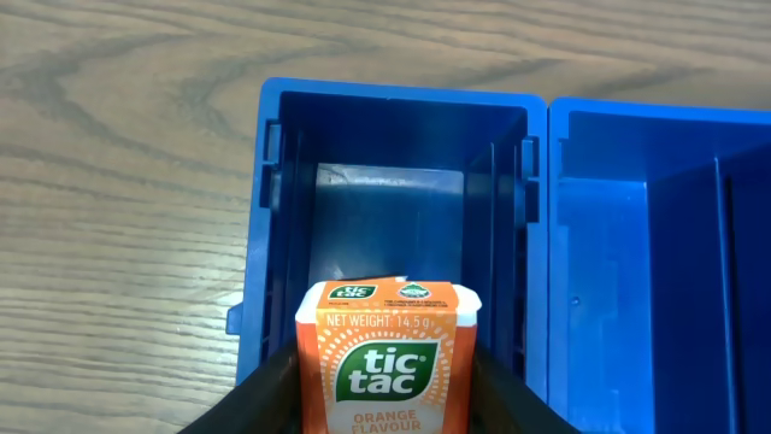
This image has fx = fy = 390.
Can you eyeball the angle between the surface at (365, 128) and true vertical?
2°.
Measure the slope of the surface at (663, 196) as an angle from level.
86°.
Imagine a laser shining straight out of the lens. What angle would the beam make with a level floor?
82°.
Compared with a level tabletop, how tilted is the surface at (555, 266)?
1°.
